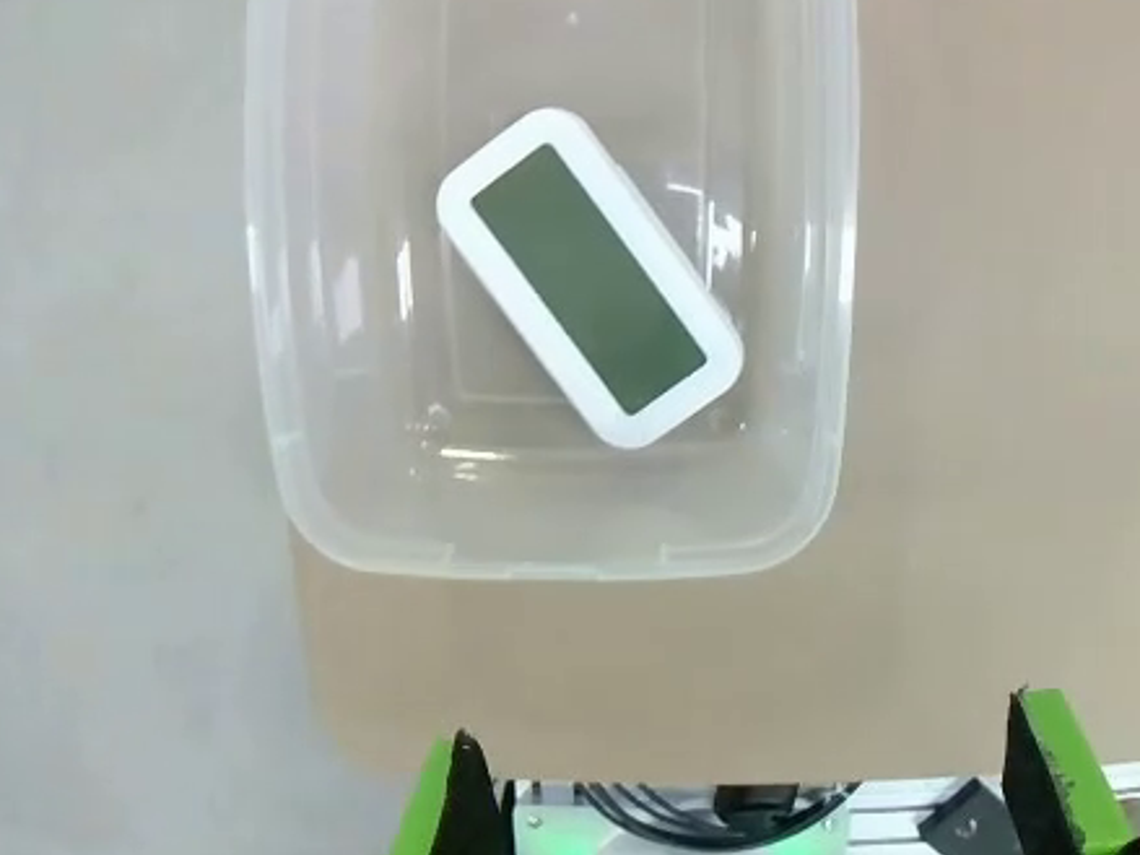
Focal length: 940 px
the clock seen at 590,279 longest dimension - 5 in
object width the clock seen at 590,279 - 3 in
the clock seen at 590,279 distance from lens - 14 in
